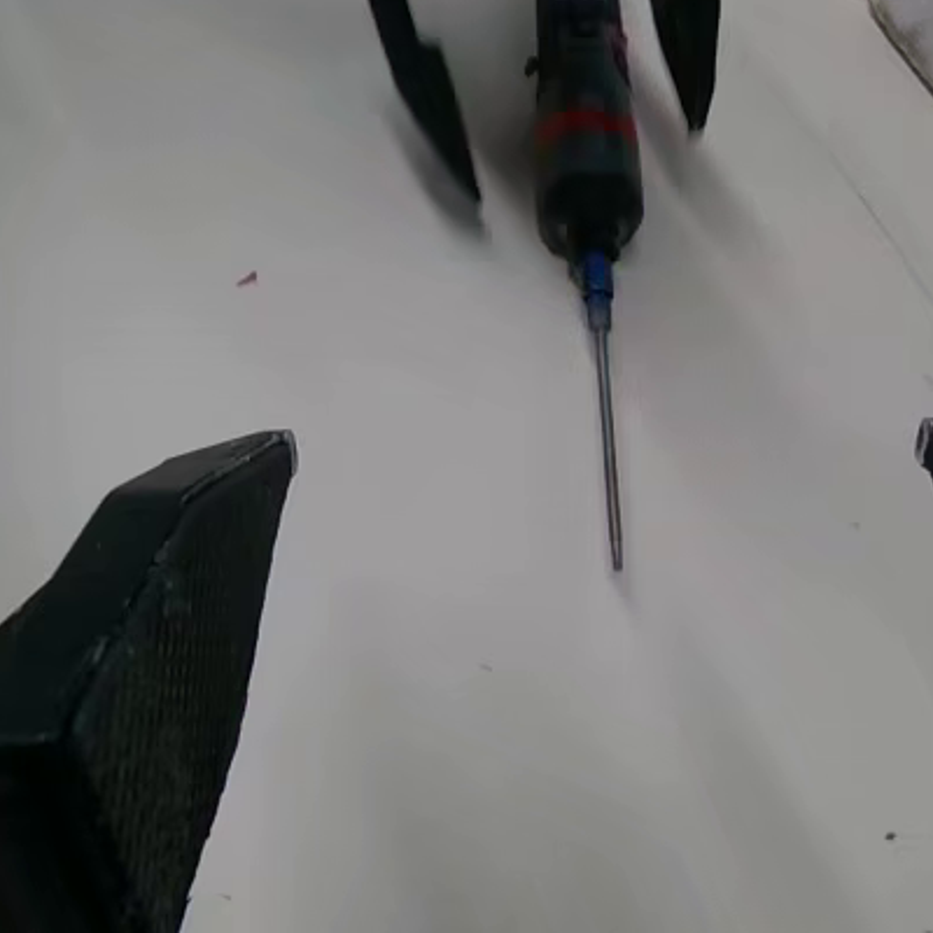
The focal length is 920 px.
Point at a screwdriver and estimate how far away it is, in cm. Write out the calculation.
Position in the image: (588, 180)
Opposite edges: (542, 238), (633, 235)
Size in pixels = √((633 - 542)² + (238 - 235)²) = 91 px
Actual size ≈ 2.8 cm
Depth = focal length × actual size / size in pixels = 920 × 2.8 / 91 = 28.3 cm
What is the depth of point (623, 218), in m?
0.281
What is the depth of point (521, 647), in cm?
23.3
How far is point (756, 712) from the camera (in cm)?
23.7
